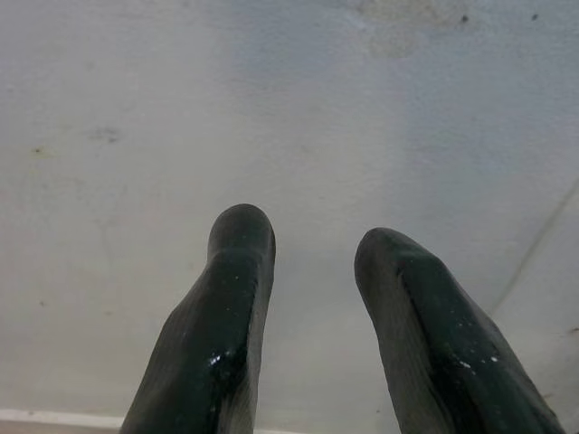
pixel (125, 13) depth (from camera) (mm) = 306
pixel (535, 135) depth (from camera) (mm) = 356
pixel (489, 146) depth (from camera) (mm) = 363
pixel (248, 175) depth (from camera) (mm) = 386
pixel (297, 34) depth (from camera) (mm) = 311
pixel (534, 66) depth (from camera) (mm) = 321
depth at pixel (505, 171) (mm) = 378
